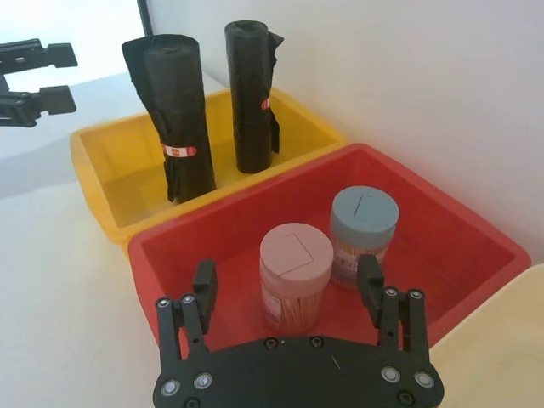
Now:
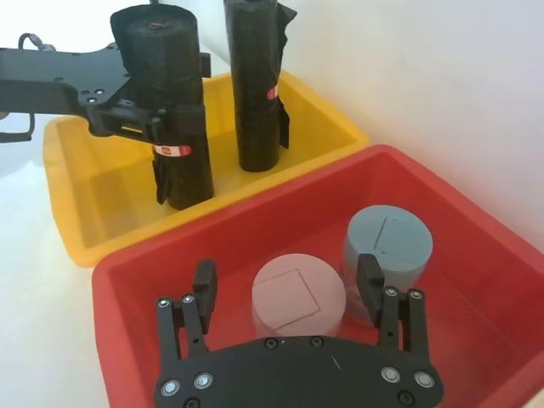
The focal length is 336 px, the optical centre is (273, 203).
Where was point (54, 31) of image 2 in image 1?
hidden
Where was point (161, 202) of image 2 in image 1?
[171, 200]
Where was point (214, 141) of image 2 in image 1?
[214, 148]
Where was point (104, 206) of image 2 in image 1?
[119, 205]
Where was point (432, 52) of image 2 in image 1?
[393, 67]
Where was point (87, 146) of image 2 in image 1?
[103, 153]
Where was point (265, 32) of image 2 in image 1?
[259, 54]
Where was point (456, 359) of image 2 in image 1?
[425, 310]
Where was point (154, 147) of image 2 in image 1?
[165, 149]
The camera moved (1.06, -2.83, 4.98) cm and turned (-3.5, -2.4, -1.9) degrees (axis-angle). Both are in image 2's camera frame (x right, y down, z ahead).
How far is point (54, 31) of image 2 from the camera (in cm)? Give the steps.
In image 1: hidden, so can't triangulate
Depth by eye ≈ 60.3 cm
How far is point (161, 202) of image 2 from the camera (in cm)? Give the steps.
In image 1: (171, 200)
Lens distortion: small
Without the rotation = (171, 200) rotated by (3.5, 2.4, 1.9) degrees = (186, 176)
Disparity in y = 176 − 202 = -26 px
Pixels from centre = 176 − 203 = -27 px
Depth = (focal length × move down − pixels from centre × move ahead) / disparity = (336 × (-2.83) − (-27) × 4.98) / (-26) = (-950.88 − (-134.46)) / (-26) = -816.42 / (-26) = 31.4 cm
